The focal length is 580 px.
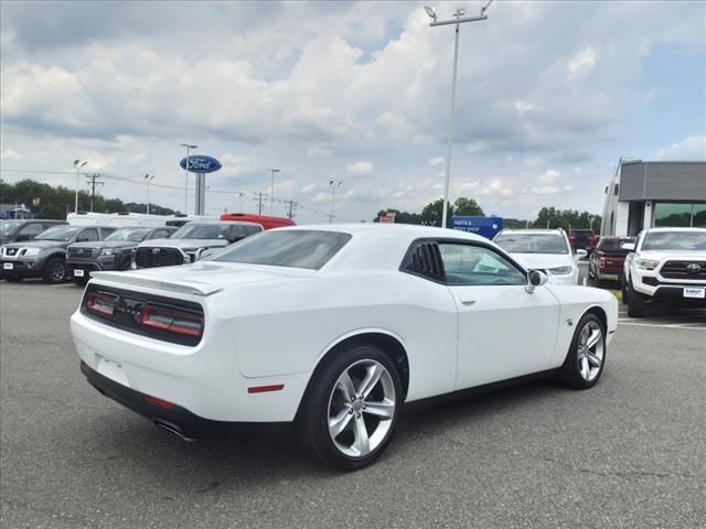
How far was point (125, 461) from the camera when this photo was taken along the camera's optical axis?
356cm

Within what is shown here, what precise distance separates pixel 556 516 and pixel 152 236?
1482 centimetres

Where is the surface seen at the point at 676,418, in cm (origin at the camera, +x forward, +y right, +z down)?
(445, 250, 119)

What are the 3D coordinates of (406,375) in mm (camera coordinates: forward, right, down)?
(3660, 340, 704)

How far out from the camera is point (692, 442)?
12.9 ft

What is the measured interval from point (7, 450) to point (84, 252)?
11.2 metres

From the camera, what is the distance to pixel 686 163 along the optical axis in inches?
1185

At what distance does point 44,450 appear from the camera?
3.72 m

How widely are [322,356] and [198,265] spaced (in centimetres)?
141

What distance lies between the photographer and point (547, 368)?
483cm

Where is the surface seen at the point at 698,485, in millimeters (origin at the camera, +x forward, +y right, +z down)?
(3262, 1956, 1251)

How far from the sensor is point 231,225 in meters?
14.6

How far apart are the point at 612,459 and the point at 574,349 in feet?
5.15

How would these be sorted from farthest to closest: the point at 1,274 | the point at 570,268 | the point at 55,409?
the point at 1,274 > the point at 570,268 > the point at 55,409

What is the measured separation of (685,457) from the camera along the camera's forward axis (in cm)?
365

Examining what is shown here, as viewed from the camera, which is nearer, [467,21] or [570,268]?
[570,268]

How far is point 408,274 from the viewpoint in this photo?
3.82 m

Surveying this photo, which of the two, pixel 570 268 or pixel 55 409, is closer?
pixel 55 409

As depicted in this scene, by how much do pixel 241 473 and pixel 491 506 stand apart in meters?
1.43

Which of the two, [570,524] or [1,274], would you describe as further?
[1,274]

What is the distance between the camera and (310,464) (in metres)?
3.49

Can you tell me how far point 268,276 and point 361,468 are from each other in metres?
1.27

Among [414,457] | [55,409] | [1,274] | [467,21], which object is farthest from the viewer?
[467,21]
